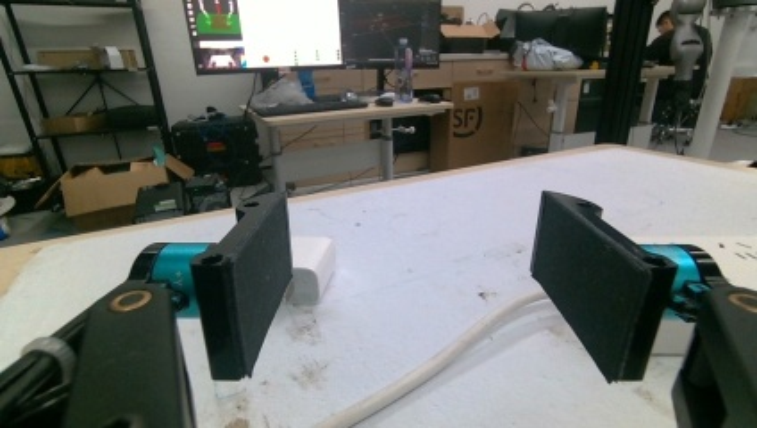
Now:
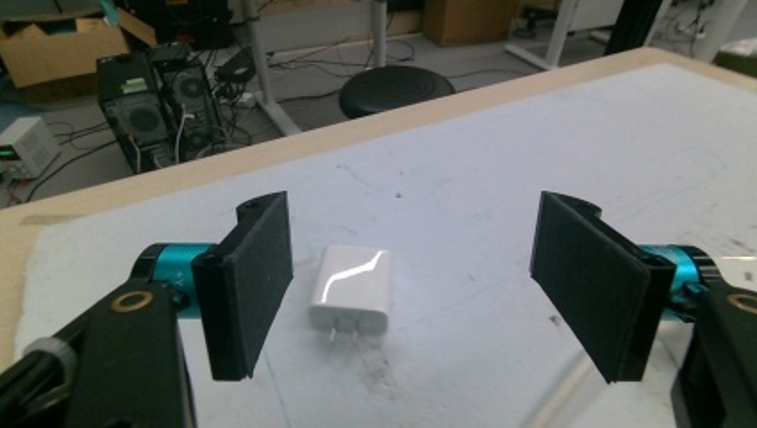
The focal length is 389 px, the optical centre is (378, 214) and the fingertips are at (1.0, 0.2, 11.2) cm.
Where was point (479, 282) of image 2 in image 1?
[416, 273]
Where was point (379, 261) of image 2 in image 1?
[321, 245]
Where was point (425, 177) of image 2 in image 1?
[385, 213]
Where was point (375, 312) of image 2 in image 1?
[308, 272]
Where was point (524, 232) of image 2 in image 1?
[465, 243]
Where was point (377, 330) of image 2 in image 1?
[310, 296]
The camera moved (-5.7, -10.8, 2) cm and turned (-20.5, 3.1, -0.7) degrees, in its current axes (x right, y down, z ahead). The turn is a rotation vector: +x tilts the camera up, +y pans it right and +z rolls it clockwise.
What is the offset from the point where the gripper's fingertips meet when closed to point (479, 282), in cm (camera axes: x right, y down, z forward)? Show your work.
In image 1: (416, 273)
Lens distortion: small
With the camera's turn undone = (416, 273) rotated by (20.5, -3.1, 0.7) degrees = (395, 133)
Parallax in y = 133 - 282 = -149 px
Pixels from centre = 133 - 214 = -81 px
Depth = (focal length * move down - pixels from centre * move ahead) / parallax = (389 * (-10.8) - (-81) * 2) / (-149) = (-4201.2 - (-162)) / (-149) = -4039.2 / (-149) = 27.1 cm
Right of the camera = (x - centre x) * depth / focal length = (479 - 378) * 27.1 / 389 = 7.0 cm
Down from the camera = (y - centre y) * depth / focal length = (282 - 214) * 27.1 / 389 = 4.7 cm
Offset = (right, down, depth) - fingertips = (7.0, 4.7, 27.1) - (1.0, 0.2, 11.2) = (6.0, 4.5, 15.9) cm
Would the fingertips close on that exact spot? no
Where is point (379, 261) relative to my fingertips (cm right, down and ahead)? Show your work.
In image 1: (321, 245)
Lens distortion: small
With the camera's turn undone = (321, 245) rotated by (20.5, -3.1, 0.7) degrees = (297, 102)
Parallax in y = 102 - 261 = -159 px
Pixels from centre = 102 - 214 = -112 px
Depth = (focal length * move down - pixels from centre * move ahead) / parallax = (389 * (-10.8) - (-112) * 2) / (-159) = (-4201.2 - (-224)) / (-159) = -3977.2 / (-159) = 25.0 cm
Right of the camera = (x - centre x) * depth / focal length = (379 - 378) * 25.0 / 389 = 0.1 cm
Down from the camera = (y - centre y) * depth / focal length = (261 - 214) * 25.0 / 389 = 3.0 cm
Offset = (right, down, depth) - fingertips = (0.1, 3.0, 25.0) - (1.0, 0.2, 11.2) = (-0.9, 2.8, 13.8) cm
Would the fingertips close on that exact spot? no
